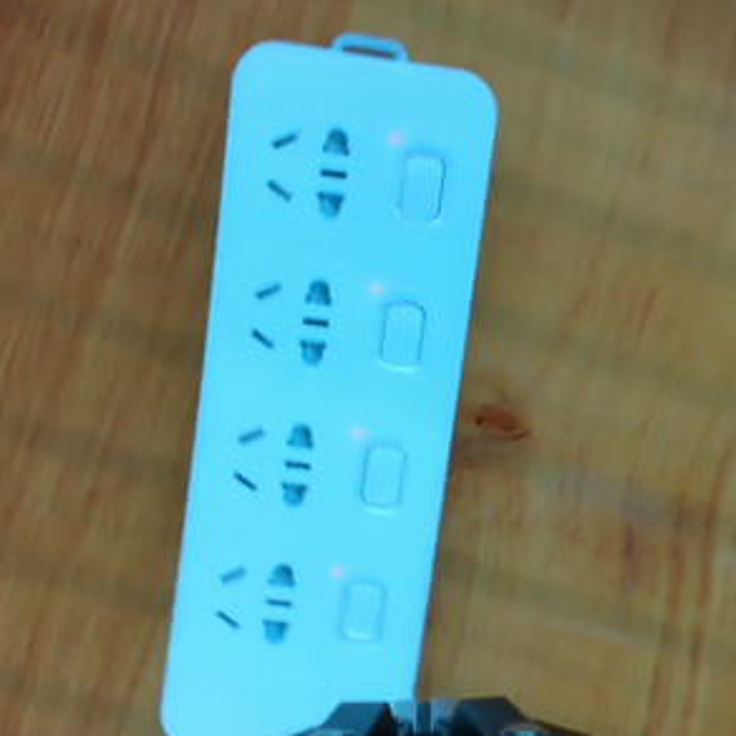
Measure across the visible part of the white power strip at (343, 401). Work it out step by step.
Actual size ~ 7.3 cm
Edge pixels: (203, 386), (453, 414)
Size in the image = sqrt((453 - 203)**2 + (414 - 386)**2) = 252 px
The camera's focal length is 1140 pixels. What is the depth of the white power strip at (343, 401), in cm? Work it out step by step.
Depth = focal length * actual size / size in the image = 1140 * 7.3 / 252 = 33.0 cm
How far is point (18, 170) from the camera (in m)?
0.343
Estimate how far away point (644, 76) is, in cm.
35.0
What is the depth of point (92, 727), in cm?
37.3
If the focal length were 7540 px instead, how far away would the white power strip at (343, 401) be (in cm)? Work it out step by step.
Depth = focal length * actual size / size in the image = 7540 * 7.3 / 252 = 218.4 cm
